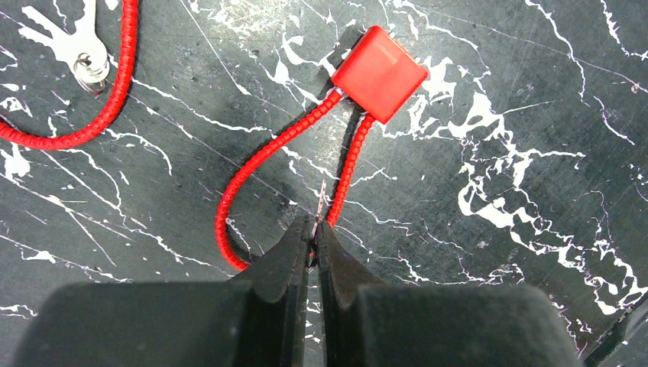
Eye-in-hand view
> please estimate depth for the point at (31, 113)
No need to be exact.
The camera is 14 cm from the point at (31, 113).
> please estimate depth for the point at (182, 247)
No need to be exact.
The camera is 17 cm from the point at (182, 247).
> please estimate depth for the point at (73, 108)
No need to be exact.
The camera is 14 cm from the point at (73, 108).
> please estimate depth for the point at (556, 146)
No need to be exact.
The camera is 20 cm from the point at (556, 146).
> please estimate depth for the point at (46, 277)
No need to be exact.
The camera is 16 cm from the point at (46, 277).
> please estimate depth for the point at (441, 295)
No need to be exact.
The camera is 3 cm from the point at (441, 295).
